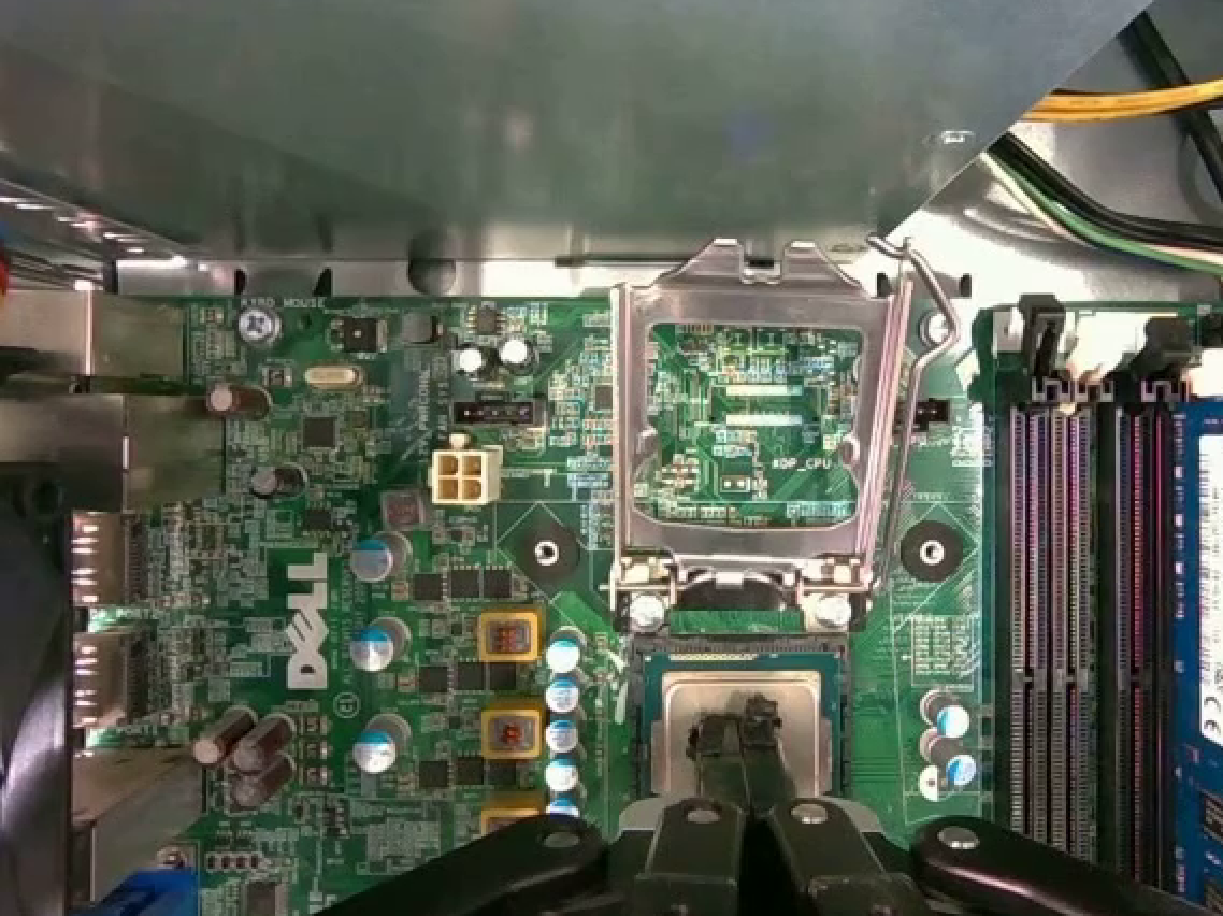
What does the silver metal socket bracket located at (x=714, y=291) measure across, in m? Format: JSON
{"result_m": 0.047}
